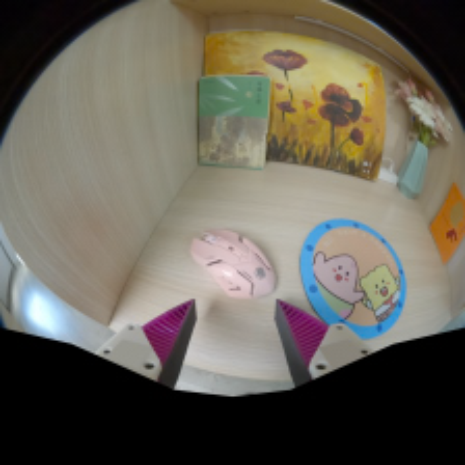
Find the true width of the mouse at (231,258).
I'd say 2.5 inches.
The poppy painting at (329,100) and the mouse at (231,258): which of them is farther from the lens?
The poppy painting is the farther one.
